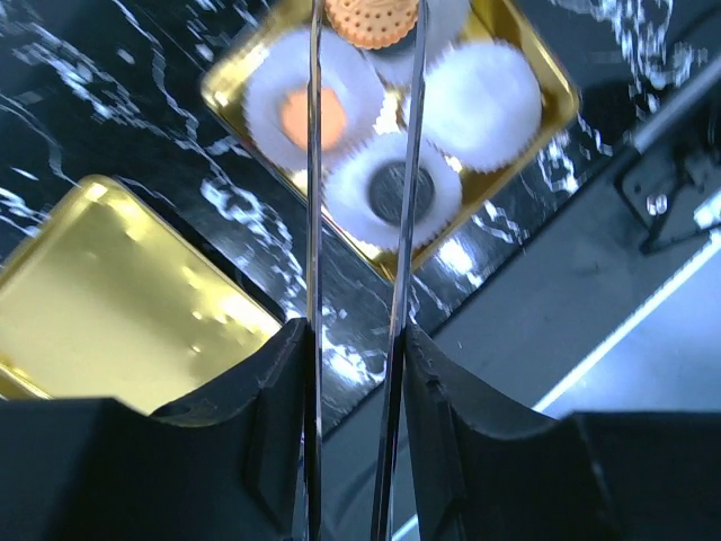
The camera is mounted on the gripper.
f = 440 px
compared to the orange cookie located at (x=379, y=19), the gold tin located at (x=499, y=19) is more to the right in this shot.
Considering only the image's vertical axis, the way the gold tin located at (x=499, y=19) lies from the yellow tray located at (x=114, y=309) is up.
Horizontally in the image, the gold tin located at (x=499, y=19) is, relative to the yellow tray located at (x=114, y=309), to the right.
Pushing the orange cookie located at (x=379, y=19) to the yellow tray located at (x=114, y=309) moves it, in depth from the camera, farther
The orange cookie located at (x=379, y=19) is the target; the vertical direction the yellow tray located at (x=114, y=309) needs to travel in the image is up.
